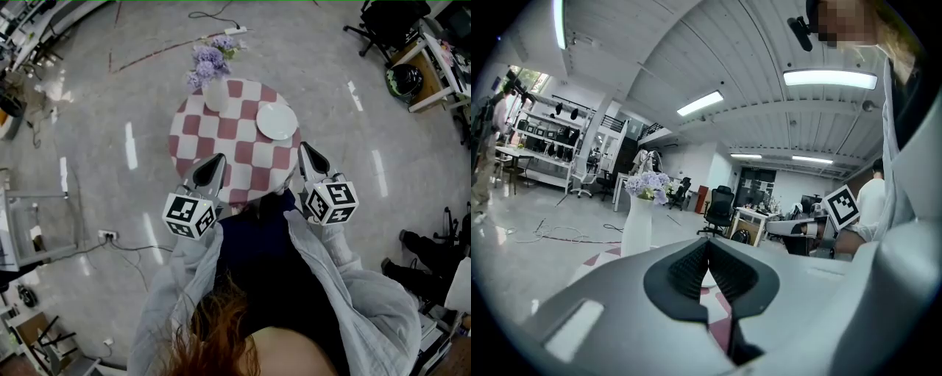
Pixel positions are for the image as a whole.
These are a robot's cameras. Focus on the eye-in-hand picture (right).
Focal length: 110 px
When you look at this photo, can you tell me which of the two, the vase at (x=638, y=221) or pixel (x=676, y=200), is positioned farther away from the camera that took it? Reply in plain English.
Between the vase at (x=638, y=221) and pixel (x=676, y=200), the one lying at greater depth is pixel (x=676, y=200).
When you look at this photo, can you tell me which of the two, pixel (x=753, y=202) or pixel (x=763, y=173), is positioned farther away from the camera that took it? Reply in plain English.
Between pixel (x=753, y=202) and pixel (x=763, y=173), the one lying at greater depth is pixel (x=763, y=173).
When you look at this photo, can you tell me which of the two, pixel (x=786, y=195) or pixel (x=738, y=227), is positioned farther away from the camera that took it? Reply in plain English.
Between pixel (x=786, y=195) and pixel (x=738, y=227), the one lying at greater depth is pixel (x=786, y=195).
